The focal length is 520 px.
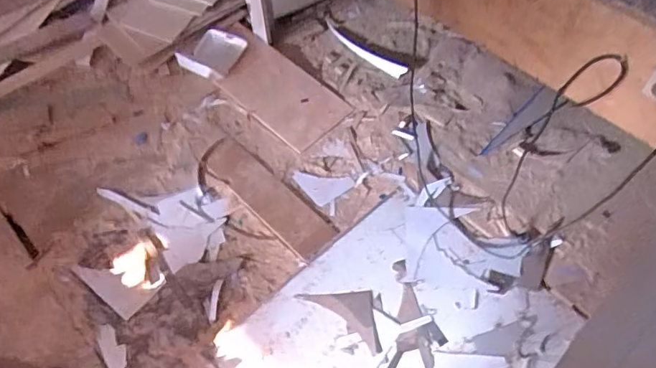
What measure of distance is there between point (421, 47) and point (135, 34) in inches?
41.21

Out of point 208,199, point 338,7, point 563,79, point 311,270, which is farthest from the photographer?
point 338,7

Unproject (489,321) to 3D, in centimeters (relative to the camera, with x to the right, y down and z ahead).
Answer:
(41.8, 35.4, 134.1)

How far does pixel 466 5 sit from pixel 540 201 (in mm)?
663

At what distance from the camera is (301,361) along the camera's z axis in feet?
4.352

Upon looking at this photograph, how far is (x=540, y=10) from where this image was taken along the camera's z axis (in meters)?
0.981

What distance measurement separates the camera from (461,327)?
1.339 metres

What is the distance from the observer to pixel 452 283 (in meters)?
1.406

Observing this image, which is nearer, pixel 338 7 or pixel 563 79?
pixel 563 79

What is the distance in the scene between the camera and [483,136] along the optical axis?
1.643 meters

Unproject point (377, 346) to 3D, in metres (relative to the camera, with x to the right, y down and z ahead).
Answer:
(0.126, 0.415, 1.323)

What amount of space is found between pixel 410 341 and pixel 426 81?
0.882 meters

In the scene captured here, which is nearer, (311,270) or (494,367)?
(494,367)

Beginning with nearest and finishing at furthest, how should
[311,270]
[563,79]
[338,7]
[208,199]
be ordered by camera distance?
[563,79], [311,270], [208,199], [338,7]

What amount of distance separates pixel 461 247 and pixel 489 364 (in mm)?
329

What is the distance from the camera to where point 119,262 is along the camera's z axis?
4.827 ft

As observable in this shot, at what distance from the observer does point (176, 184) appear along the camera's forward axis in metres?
1.629

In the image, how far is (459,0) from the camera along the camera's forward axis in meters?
1.114

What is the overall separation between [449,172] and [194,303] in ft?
2.767

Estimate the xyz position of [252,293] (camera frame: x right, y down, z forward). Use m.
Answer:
(-0.211, 0.304, 1.435)

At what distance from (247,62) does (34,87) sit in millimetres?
739

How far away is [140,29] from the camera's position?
1879 millimetres

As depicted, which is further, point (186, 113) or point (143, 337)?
point (186, 113)
